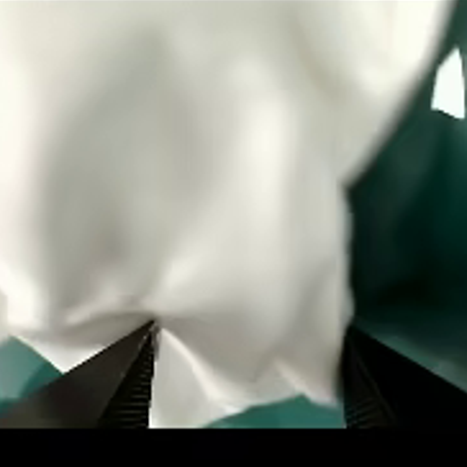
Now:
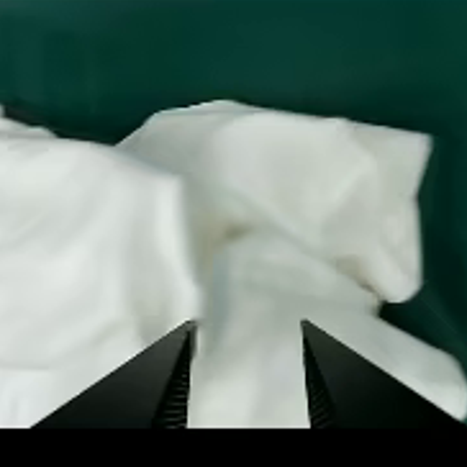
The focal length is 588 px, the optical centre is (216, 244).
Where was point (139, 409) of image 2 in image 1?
on the gripper
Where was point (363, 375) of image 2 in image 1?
on the gripper
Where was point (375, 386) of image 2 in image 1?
on the gripper
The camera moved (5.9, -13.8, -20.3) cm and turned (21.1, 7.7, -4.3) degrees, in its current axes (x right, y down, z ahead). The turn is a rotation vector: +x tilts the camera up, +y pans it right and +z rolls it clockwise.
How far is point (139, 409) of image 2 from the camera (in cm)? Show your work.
In image 1: it moves with the camera, so can't triangulate
Depth ~ 11.3 cm
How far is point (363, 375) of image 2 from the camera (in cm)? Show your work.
In image 1: it moves with the camera, so can't triangulate
Depth ~ 12.6 cm
